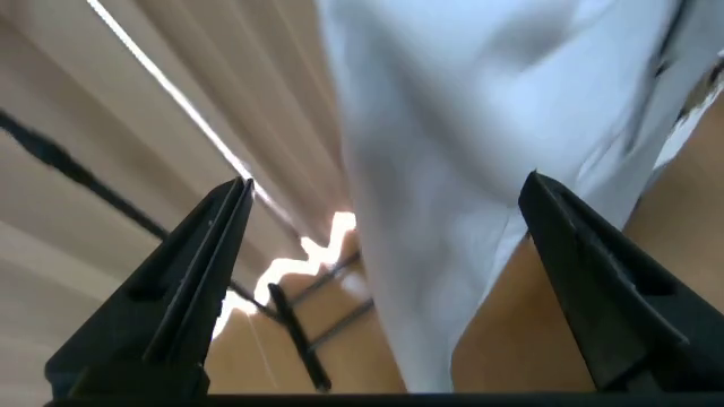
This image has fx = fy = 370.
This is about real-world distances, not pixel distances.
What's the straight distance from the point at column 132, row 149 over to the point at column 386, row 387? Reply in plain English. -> A straight line from the point at column 132, row 149 to the point at column 386, row 387 would be 34.0 in long.
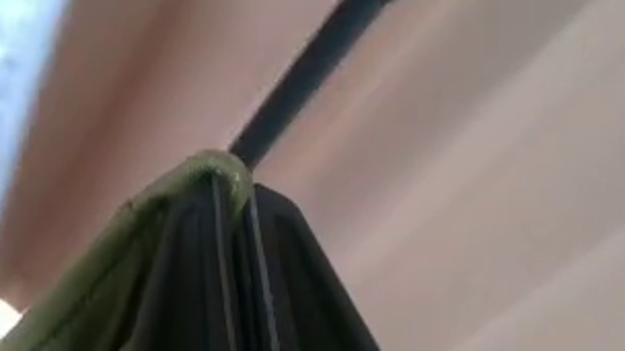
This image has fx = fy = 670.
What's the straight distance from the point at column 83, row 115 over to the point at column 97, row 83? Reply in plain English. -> A straight line from the point at column 83, row 115 to the point at column 97, row 83 would be 1.8 in long.
